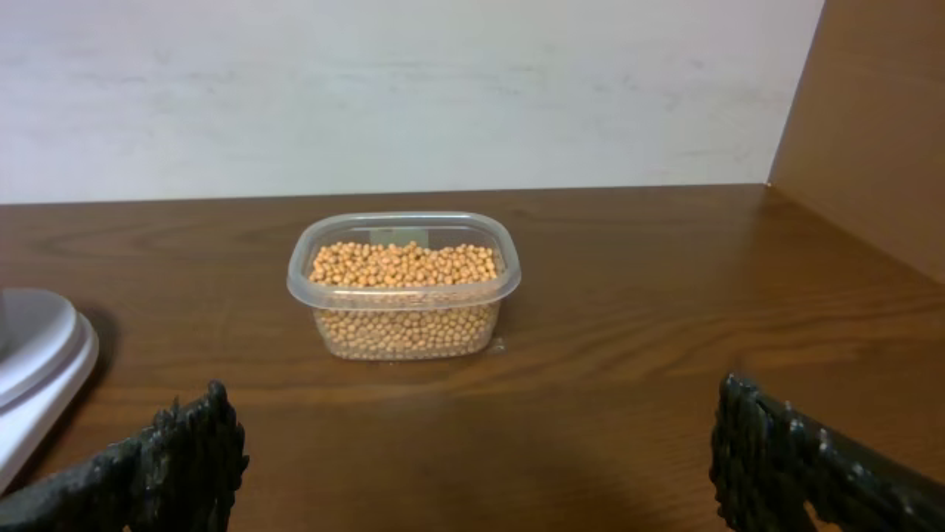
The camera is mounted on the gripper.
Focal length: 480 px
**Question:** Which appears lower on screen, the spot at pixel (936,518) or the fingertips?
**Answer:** the spot at pixel (936,518)

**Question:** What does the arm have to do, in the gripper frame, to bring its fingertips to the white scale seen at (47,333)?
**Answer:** 0.276 m left, 0.099 m down, 0.189 m forward

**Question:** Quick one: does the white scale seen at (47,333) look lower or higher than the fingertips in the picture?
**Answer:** higher

